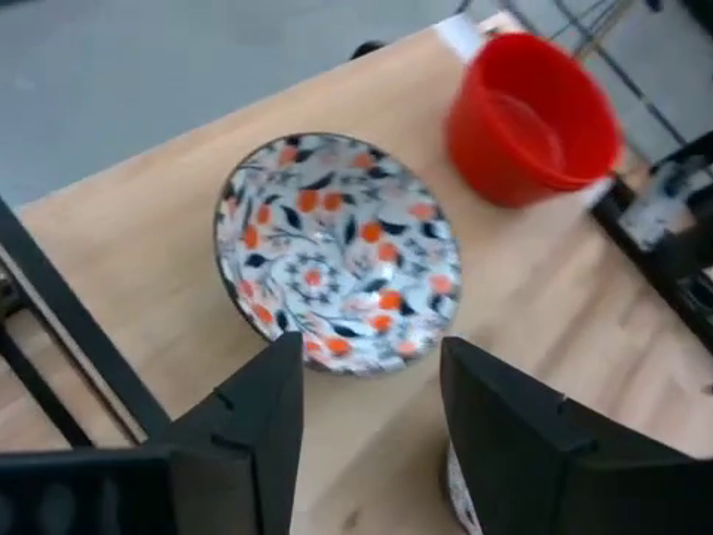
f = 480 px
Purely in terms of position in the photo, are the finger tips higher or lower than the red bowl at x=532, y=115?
lower

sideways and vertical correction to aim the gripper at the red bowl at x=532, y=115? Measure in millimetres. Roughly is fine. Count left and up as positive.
-142, 43

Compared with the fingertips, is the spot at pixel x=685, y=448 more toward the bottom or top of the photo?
bottom

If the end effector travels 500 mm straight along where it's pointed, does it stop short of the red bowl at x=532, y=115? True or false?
false

